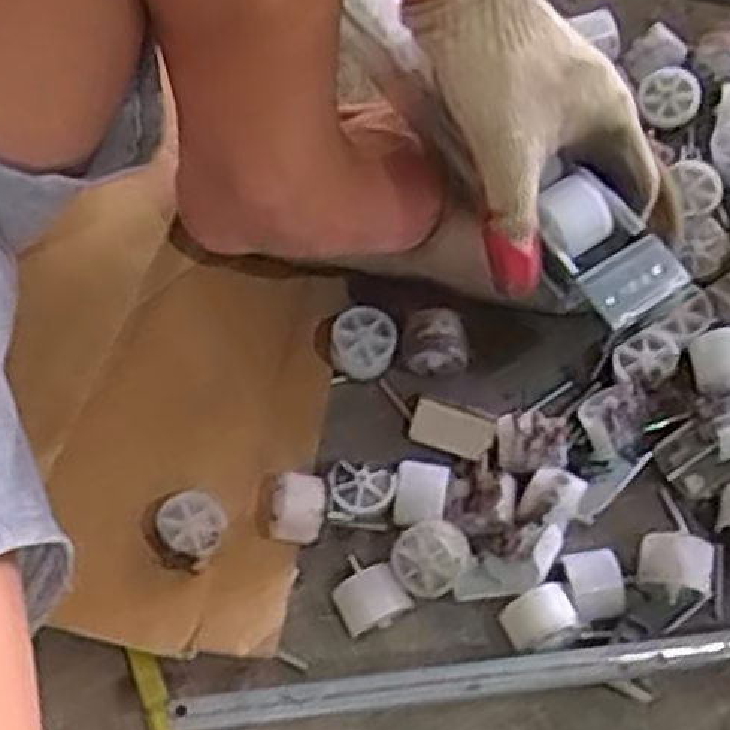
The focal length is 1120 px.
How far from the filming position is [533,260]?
50.3 centimetres

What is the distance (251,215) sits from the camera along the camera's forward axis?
55.8 centimetres

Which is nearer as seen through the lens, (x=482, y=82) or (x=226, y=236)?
(x=482, y=82)

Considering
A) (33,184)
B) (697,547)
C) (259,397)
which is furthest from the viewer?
(259,397)

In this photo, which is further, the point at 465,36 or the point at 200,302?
the point at 200,302

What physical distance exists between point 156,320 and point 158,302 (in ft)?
0.037

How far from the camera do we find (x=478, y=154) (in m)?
0.491

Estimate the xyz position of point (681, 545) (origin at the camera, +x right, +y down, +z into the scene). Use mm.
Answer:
(153, 87, 543)

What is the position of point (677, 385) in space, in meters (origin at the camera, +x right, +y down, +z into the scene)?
(0.171, 0.011, 0.615)

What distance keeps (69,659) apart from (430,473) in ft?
0.672

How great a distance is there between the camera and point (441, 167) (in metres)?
0.570

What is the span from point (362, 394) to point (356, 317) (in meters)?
0.043

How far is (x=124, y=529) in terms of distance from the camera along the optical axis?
58.2cm

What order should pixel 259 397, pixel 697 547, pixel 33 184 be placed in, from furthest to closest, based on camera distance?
pixel 259 397
pixel 697 547
pixel 33 184

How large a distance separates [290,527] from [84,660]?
4.88 inches

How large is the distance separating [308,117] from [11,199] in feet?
0.462

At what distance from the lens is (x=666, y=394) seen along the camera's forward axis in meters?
0.621

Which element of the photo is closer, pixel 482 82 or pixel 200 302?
pixel 482 82

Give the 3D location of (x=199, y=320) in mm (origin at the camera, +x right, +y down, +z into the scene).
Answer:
(-91, -25, 613)

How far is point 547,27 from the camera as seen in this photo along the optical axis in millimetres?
492

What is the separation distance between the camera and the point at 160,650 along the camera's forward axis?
1.831ft

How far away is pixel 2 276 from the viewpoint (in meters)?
0.492

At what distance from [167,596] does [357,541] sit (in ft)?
0.328
